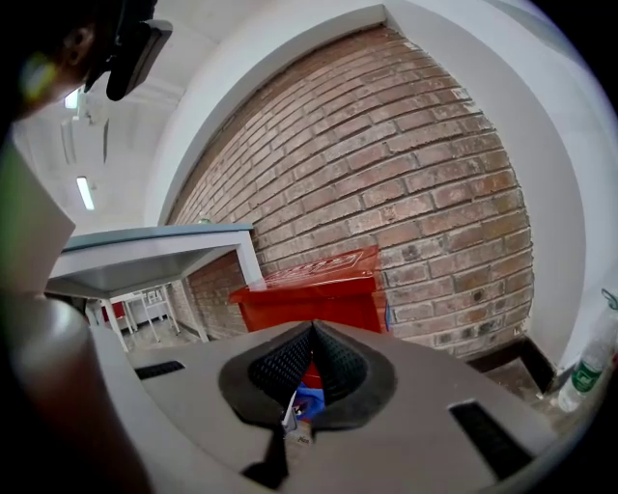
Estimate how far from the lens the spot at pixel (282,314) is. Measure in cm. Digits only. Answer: 26.3
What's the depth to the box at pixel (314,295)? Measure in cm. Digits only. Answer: 21.5
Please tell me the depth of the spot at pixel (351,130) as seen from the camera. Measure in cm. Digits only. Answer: 37.3
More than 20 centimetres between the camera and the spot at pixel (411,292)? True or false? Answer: True.
